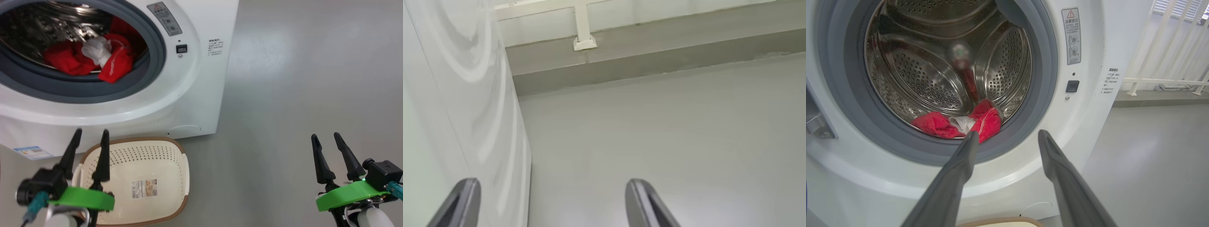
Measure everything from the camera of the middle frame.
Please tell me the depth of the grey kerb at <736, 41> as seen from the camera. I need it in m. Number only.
1.086
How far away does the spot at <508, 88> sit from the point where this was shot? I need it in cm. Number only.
64.5
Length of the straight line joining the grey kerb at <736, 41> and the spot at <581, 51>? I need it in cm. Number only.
42.5
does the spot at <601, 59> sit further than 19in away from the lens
Yes.
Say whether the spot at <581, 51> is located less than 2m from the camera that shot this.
Yes.
